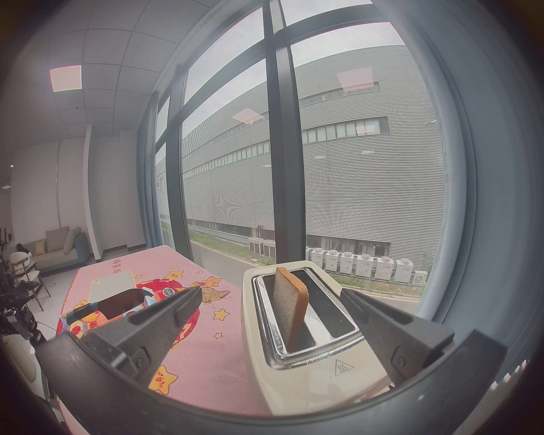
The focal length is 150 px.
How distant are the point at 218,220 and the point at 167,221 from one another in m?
1.388

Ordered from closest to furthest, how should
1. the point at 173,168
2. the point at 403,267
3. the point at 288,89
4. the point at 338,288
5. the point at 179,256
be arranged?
1. the point at 338,288
2. the point at 403,267
3. the point at 288,89
4. the point at 179,256
5. the point at 173,168

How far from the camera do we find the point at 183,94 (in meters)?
1.330

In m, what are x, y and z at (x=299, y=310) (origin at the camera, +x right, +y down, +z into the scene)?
(0.026, 0.088, 0.123)

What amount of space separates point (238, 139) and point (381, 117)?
786mm

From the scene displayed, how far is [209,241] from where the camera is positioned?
130.0 cm

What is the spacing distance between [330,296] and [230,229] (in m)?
0.988

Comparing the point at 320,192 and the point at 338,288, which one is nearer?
the point at 338,288

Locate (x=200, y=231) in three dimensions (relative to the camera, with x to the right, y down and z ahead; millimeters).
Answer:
(-713, 142, 1378)

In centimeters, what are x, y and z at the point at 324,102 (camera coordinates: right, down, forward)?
(22.0, -48.4, 50.2)

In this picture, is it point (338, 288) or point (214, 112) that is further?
point (214, 112)

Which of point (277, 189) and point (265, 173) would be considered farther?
point (265, 173)

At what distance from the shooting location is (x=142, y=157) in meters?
1.720

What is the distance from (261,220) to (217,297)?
0.548m

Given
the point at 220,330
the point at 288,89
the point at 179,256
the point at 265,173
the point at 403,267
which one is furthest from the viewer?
the point at 265,173

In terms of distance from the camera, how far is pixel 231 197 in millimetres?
994

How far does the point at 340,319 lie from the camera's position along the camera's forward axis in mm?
119

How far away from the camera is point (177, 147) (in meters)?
1.419

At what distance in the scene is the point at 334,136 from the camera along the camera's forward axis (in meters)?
0.510

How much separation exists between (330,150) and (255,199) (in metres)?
0.501

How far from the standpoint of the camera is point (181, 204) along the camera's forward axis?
1534 mm

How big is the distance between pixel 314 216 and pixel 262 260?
1.533ft

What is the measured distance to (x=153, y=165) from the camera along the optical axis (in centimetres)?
174.1
